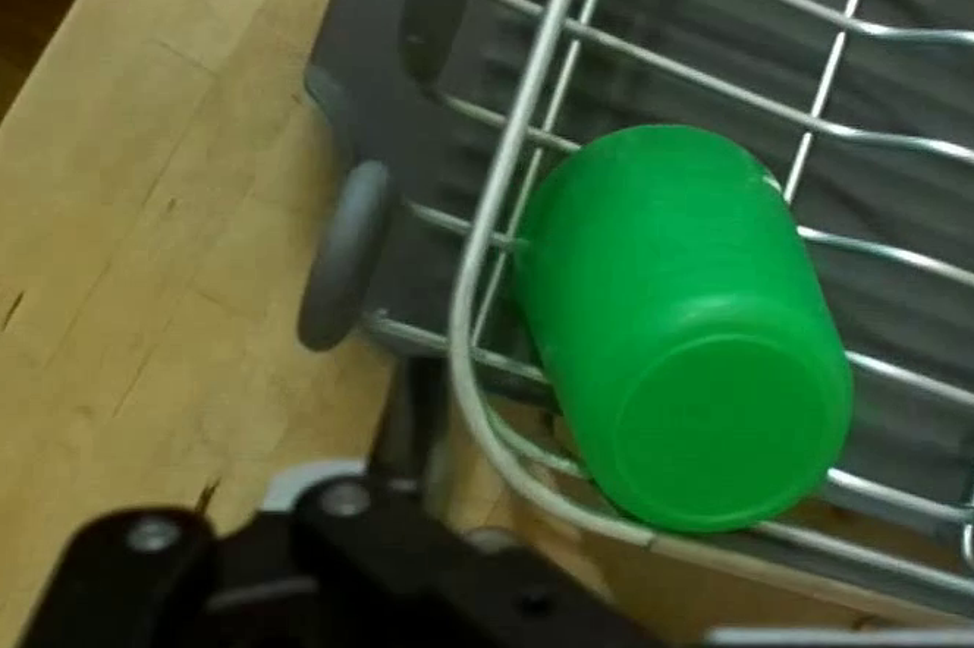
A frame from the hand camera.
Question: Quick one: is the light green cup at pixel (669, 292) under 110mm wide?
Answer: yes

